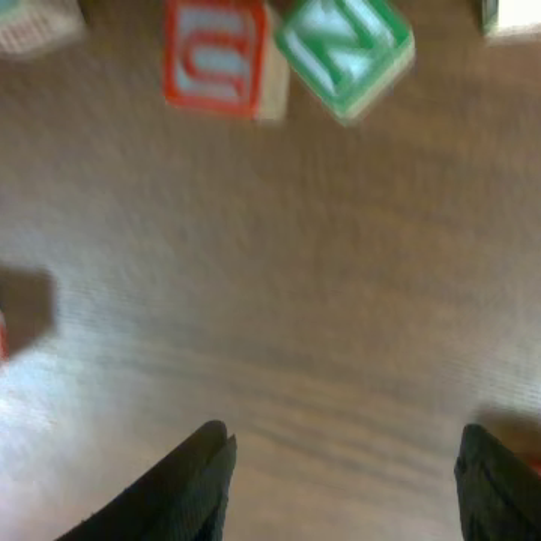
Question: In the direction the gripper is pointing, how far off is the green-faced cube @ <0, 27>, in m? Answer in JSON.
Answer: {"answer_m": 0.097}

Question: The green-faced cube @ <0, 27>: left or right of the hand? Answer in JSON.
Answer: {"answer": "left"}

